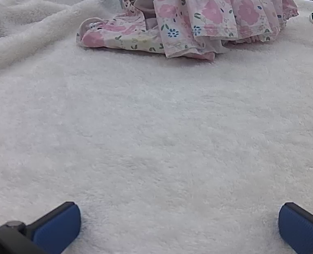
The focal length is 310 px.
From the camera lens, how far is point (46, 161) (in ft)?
0.614

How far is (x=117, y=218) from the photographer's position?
0.152 metres

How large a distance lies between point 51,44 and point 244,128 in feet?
0.831

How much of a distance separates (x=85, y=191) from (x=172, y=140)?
6.7 cm

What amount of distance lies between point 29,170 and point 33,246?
4.37 inches

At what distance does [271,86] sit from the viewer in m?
0.256

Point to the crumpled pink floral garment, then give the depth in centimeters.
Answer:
(202,11), 27.7 centimeters

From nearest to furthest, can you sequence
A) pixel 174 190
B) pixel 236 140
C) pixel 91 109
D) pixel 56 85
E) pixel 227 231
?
1. pixel 227 231
2. pixel 174 190
3. pixel 236 140
4. pixel 91 109
5. pixel 56 85

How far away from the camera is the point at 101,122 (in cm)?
21.9

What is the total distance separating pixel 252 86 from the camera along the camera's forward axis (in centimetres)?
25.5

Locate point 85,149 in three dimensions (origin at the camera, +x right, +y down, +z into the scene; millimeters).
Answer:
(-46, 14, 196)

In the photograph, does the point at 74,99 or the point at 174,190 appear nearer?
the point at 174,190

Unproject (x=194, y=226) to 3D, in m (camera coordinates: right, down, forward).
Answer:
(0.019, 0.050, 0.146)

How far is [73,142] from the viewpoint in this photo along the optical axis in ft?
0.665

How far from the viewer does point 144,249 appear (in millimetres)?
137

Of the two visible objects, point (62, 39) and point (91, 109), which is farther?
point (62, 39)

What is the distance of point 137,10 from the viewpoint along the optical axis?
13.19 inches

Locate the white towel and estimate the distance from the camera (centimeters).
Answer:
(181, 125), 21.3 centimeters

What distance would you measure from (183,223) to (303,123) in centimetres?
12.4
